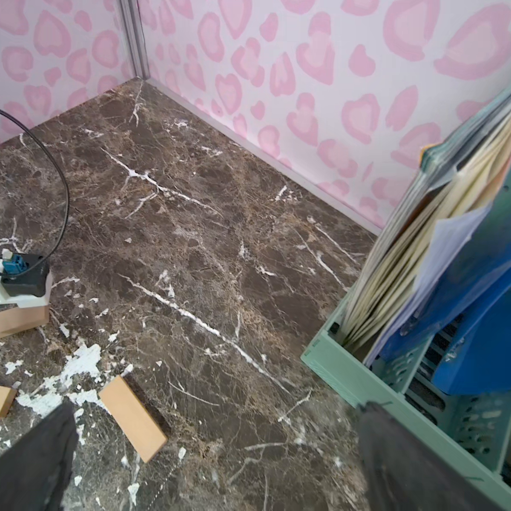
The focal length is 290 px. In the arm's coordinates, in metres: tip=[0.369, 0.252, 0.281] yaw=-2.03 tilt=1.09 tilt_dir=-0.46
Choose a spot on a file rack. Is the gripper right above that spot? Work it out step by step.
File rack: pixel (385, 388)
Where the gripper would land: (213, 459)
Offset right in the picture ~ 0.157 m
Offset up in the picture ~ 0.048 m
Picture right, in the arm's axes = (cos(yaw), sin(yaw)) = (cos(-2.03), sin(-2.03)) = (-0.443, -0.896)
Picture up, in the arm's axes = (-sin(yaw), cos(yaw)) = (0.896, -0.443)
Move = offset right * picture right + offset up * picture up = 0.157 * (-0.443, -0.896) + 0.048 * (0.896, -0.443) = (-0.027, -0.162) m
New position = tip + move = (0.369, 0.252) + (-0.027, -0.162) = (0.342, 0.090) m
Distance to move = sqrt((-0.027)**2 + (-0.162)**2) = 0.164 m
Lined up (within 0.02 m)? 0.164 >= 0.02, so no
